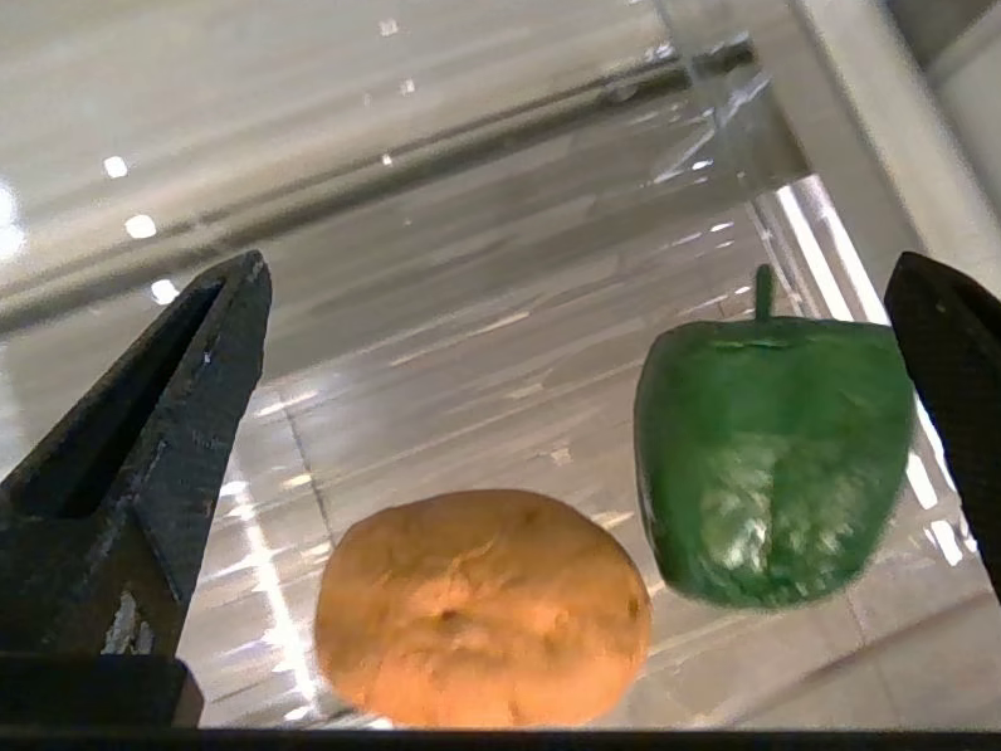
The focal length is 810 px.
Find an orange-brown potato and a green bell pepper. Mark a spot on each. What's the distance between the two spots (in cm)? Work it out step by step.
Orange-brown potato: at (482, 605), depth ≈ 19.9 cm
Green bell pepper: at (770, 461), depth ≈ 20.2 cm
Gap in the image plane ≈ 8.0 cm
Depth gap = 20.2 - 19.9 = 0.3 cm
Straight-line distance = sqrt(gap in the image plane^2 + depth gap^2) = sqrt(8.0^2 + 0.3^2) = 8.0 cm
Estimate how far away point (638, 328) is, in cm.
33.6
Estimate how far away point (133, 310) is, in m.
0.328
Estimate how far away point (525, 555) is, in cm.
20.3
